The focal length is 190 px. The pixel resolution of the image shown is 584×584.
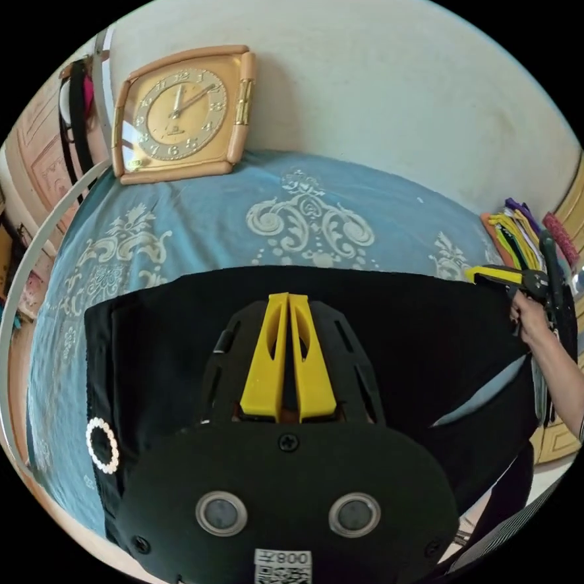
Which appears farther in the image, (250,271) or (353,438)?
(250,271)

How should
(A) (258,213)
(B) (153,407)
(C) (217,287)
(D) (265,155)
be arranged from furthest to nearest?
(D) (265,155) → (A) (258,213) → (C) (217,287) → (B) (153,407)

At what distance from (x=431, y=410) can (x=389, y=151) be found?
762mm

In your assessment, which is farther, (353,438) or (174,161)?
(174,161)

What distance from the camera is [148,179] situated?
1.206ft

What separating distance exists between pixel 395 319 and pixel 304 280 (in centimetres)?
16.5

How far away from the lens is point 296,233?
338 mm

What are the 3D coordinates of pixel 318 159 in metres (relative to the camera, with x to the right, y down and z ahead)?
(0.085, -0.430, 0.513)

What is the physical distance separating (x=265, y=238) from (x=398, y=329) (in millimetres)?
274

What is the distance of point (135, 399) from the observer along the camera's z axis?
153 mm

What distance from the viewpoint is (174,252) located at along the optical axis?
285 millimetres

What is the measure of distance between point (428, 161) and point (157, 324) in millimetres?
956

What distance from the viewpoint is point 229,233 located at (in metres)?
0.32

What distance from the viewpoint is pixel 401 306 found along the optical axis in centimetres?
29.2

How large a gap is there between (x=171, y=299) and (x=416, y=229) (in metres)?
0.56

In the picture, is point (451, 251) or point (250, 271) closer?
point (250, 271)

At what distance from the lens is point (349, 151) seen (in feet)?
1.70

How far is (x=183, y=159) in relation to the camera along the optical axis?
15.01 inches

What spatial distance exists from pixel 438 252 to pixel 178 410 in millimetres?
614

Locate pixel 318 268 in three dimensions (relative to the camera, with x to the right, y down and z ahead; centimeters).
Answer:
(4.2, -3.8, 29.8)

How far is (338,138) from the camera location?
48.2cm

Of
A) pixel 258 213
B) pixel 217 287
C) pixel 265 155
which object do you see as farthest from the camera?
pixel 265 155

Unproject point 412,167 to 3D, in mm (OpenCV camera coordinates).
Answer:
(468, -487, 537)
